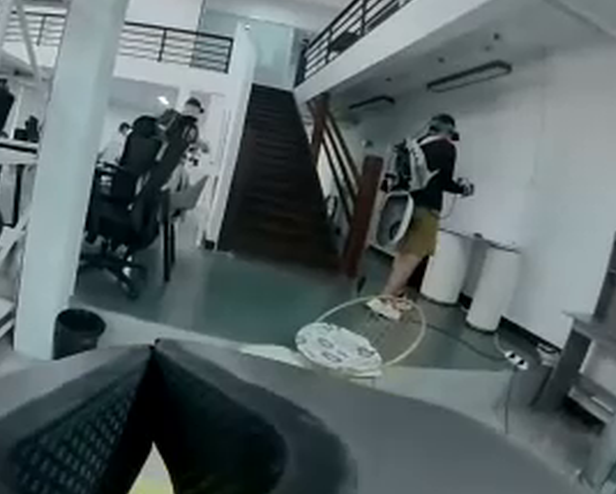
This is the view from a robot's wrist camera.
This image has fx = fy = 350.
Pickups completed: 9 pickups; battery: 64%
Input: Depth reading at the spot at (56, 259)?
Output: Approx. 1.37 metres
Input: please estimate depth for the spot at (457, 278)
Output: Approx. 3.78 metres
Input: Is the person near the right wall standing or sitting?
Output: The person near the right wall is standing.
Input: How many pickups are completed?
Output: 9 pickups
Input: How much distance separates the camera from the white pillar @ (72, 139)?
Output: Approx. 1.26 metres
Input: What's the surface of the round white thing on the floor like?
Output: It is white with darker grey markings printed across it.
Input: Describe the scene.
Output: This is an indoor workspace with white walls, a dark staircase in the middle and a railed upper level. A person in a dark top, cap and shorts stands on the right wearing a backpack, while other people are near office chairs on the left. A round white item and a hoop lie on the floor, and dark gripper parts fill the bottom of the view.
